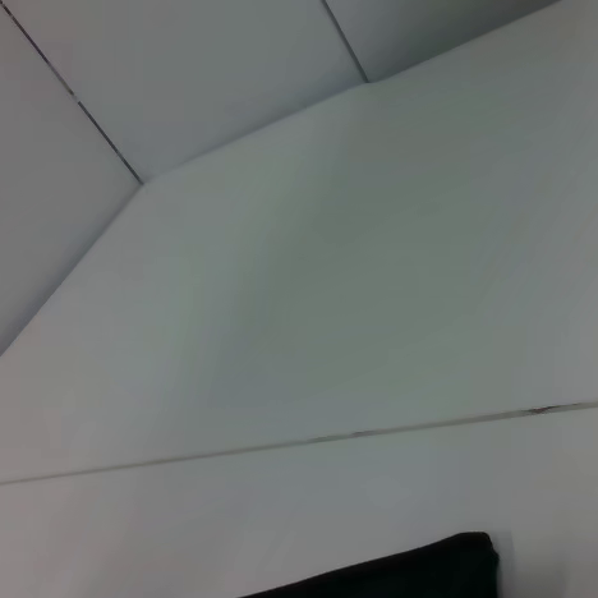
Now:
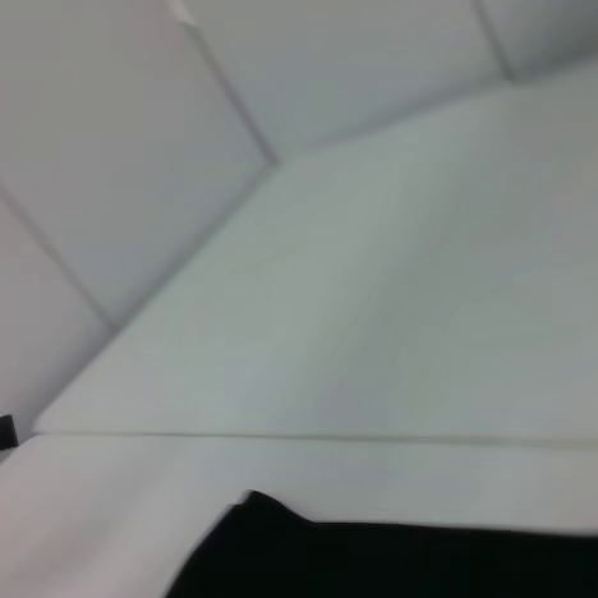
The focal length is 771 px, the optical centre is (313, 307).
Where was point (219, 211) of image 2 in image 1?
[84, 238]
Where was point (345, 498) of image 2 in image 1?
[225, 525]
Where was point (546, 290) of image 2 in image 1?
[410, 285]
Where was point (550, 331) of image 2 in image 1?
[417, 326]
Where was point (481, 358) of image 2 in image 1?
[353, 360]
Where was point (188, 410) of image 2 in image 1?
[58, 452]
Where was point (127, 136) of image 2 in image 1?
out of view
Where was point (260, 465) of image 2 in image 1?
[135, 502]
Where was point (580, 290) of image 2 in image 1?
[443, 282]
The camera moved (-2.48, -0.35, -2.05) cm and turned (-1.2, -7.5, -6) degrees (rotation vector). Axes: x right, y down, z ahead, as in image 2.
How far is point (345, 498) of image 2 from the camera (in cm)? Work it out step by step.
Match in image 1: (225, 525)
Lens distortion: small
Without the rotation = (225, 525) rotated by (1.2, 7.5, 6) degrees = (305, 501)
Disparity in x = 305 − 345 = -40 px
Pixels from centre = 305 − 313 = -8 px
Depth = (focal length × move right − pixels from centre × move ahead) ÷ disparity = (771 × (-2.48) − (-8) × (-2.05)) ÷ (-40) = (-1912.08 − 16.4) ÷ (-40) = -1928.48 ÷ (-40) = 48.2 cm
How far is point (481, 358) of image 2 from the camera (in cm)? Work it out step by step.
Match in image 1: (353, 360)
Lens distortion: small
Without the rotation = (353, 360) rotated by (1.2, 7.5, 6) degrees = (450, 354)
Disparity in x = 450 − 481 = -31 px
Pixels from centre = 450 − 313 = 137 px
Depth = (focal length × move right − pixels from centre × move ahead) ÷ disparity = (771 × (-2.48) − 137 × (-2.05)) ÷ (-31) = (-1912.08 − (-280.85)) ÷ (-31) = -1631.23 ÷ (-31) = 52.6 cm
